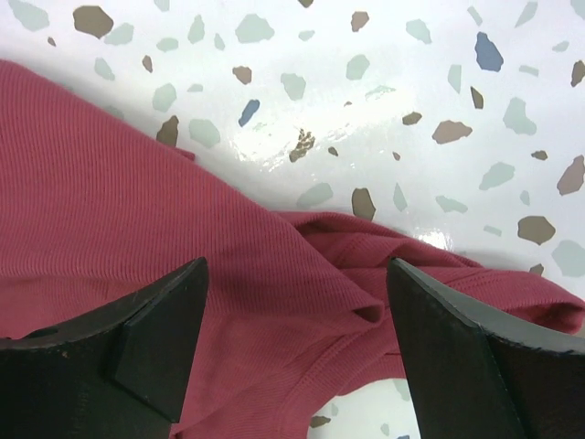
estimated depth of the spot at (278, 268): 17 centimetres
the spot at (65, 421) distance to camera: 6 centimetres
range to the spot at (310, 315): 17 centimetres
